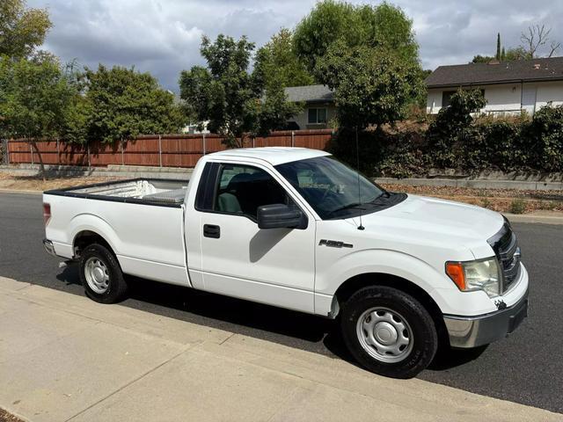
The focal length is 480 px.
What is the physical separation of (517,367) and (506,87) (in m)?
31.4

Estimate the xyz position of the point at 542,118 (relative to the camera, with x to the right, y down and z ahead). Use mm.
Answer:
(8395, -2987, 15531)

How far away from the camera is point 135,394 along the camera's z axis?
345 centimetres

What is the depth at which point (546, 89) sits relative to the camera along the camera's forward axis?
99.9 ft

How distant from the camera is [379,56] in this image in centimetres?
1772

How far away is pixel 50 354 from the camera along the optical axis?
4.11 metres

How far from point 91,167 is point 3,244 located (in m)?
19.9

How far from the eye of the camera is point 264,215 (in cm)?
381

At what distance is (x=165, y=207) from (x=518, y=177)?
588 inches

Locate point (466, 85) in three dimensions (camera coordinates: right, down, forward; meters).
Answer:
(12.21, -8.26, 31.81)

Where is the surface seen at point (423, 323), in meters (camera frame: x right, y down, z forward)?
(1.03, 0.82, 3.50)

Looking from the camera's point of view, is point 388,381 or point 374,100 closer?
point 388,381

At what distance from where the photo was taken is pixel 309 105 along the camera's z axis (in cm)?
3656

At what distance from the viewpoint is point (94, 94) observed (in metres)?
26.0

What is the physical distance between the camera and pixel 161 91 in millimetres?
27875

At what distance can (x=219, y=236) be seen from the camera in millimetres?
4410

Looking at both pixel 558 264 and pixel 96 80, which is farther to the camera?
pixel 96 80

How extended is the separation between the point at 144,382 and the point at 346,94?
1527 centimetres

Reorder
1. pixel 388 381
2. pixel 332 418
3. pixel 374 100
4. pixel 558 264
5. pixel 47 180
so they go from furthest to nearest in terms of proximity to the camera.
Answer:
1. pixel 47 180
2. pixel 374 100
3. pixel 558 264
4. pixel 388 381
5. pixel 332 418

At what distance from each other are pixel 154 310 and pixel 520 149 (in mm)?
14760

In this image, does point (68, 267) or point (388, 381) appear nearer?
point (388, 381)

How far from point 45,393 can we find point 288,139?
18809 millimetres

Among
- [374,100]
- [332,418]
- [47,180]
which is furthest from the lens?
[47,180]
